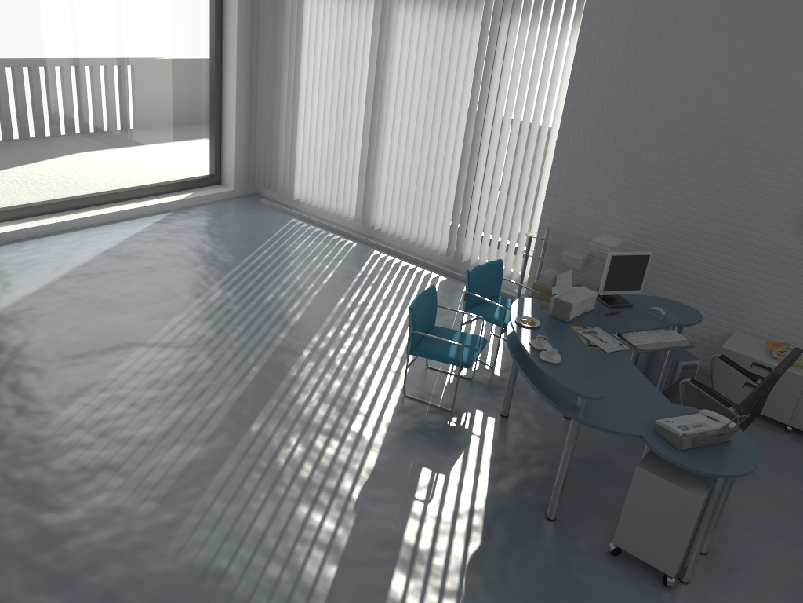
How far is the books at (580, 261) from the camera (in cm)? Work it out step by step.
Edges: (562, 259), (593, 258)
Real size: about 28.1 cm
Size in the image = sqrt((593 - 562)^2 + (259 - 258)^2) = 31 px
Focal length: about 700 px
Depth = focal length * real size / size in the image = 700 * 28.1 / 31 = 634.5 cm
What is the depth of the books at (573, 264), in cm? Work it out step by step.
Edges: (560, 262), (586, 265)
Real size: about 23.6 cm
Size in the image = sqrt((586 - 560)^2 + (265 - 262)^2) = 26 px
Depth = focal length * real size / size in the image = 700 * 23.6 / 26 = 635.4 cm
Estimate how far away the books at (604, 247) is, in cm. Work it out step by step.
Edges: (589, 244), (617, 249)
Real size: about 24.0 cm
Size in the image = sqrt((617 - 589)^2 + (249 - 244)^2) = 28 px
Depth = focal length * real size / size in the image = 700 * 24.0 / 28 = 600.0 cm
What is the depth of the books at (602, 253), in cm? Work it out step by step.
Edges: (588, 250), (617, 250)
Real size: about 25.4 cm
Size in the image = 617 - 588 = 29 px
Depth = focal length * real size / size in the image = 700 * 25.4 / 29 = 613.1 cm
